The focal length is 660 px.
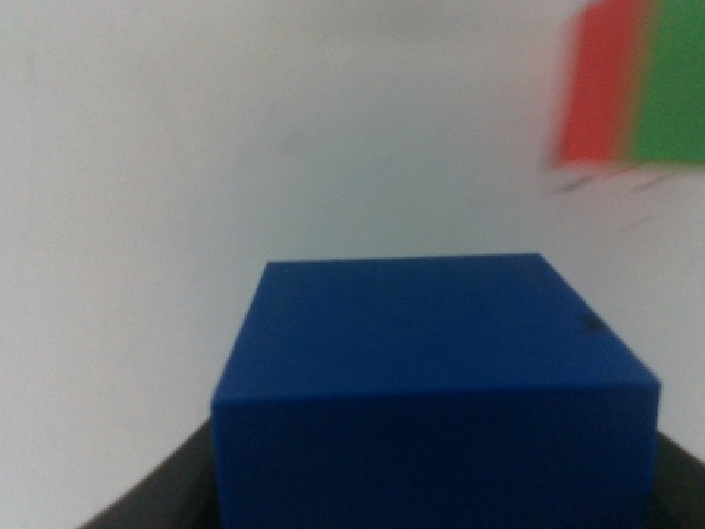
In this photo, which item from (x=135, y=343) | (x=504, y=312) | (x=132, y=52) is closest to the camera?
(x=504, y=312)

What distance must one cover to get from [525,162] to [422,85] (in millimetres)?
48

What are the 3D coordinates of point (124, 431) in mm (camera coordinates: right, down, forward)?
(-87, 64, 262)

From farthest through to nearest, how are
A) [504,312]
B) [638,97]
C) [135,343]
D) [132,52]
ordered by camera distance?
1. [135,343]
2. [132,52]
3. [638,97]
4. [504,312]

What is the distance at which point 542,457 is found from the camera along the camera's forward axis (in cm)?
9.9

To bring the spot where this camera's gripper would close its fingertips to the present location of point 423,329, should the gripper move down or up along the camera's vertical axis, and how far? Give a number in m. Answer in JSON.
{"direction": "up", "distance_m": 0.018}

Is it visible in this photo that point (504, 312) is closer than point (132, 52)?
Yes

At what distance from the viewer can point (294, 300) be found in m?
0.125

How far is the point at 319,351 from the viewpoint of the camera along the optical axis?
4.28 inches

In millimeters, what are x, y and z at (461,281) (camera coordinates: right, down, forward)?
(22, 3, 132)

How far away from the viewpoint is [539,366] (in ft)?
0.334

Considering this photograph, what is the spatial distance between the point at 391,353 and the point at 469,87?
0.516ft

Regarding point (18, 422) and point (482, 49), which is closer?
point (482, 49)

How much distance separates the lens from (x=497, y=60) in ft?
0.779

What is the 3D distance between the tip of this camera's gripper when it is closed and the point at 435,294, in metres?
0.025

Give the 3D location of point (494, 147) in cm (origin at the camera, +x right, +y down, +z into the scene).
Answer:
(5.3, -4.4, 24.4)

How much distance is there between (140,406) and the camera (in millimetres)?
261

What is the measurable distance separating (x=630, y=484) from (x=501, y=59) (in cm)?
18.4

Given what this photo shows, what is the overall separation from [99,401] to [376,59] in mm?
164

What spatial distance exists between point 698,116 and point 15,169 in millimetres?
216

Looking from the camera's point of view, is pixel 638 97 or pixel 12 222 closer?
pixel 638 97

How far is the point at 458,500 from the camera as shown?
100 mm

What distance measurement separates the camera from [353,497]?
9.7 centimetres

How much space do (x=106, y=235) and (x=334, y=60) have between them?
10.2 cm

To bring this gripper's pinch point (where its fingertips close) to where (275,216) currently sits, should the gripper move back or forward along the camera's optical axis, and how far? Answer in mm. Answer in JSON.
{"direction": "forward", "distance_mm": 129}

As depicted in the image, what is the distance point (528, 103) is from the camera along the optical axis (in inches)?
9.49

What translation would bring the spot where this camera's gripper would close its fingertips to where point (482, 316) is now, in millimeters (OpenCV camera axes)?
(10, -20, -1)
